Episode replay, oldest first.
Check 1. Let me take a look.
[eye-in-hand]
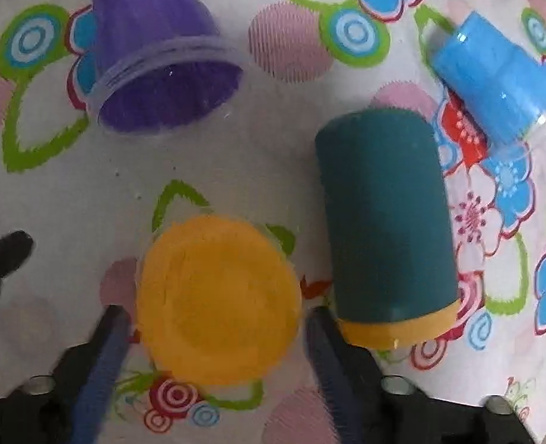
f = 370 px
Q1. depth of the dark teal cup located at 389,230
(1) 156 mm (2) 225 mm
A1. 1

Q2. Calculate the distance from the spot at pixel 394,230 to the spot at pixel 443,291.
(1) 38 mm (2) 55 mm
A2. 1

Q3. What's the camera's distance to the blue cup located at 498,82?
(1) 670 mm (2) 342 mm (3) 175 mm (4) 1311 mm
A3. 3

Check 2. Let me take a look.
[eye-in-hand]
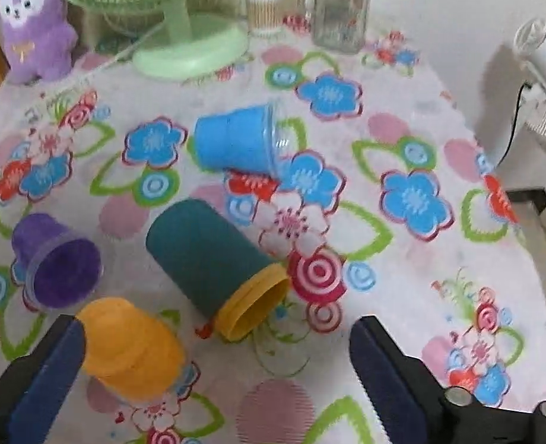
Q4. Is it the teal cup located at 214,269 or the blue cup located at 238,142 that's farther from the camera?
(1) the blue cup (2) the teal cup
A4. 1

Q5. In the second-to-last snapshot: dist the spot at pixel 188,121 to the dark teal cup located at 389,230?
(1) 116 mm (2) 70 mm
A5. 1

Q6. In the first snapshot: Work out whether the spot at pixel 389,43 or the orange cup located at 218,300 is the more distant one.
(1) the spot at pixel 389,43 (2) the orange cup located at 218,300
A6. 1

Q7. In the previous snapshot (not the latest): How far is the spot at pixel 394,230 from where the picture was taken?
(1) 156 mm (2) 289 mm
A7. 1

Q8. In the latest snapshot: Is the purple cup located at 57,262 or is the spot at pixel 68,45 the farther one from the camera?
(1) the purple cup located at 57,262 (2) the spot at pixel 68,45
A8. 2

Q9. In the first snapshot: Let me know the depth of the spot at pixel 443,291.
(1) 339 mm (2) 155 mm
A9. 2

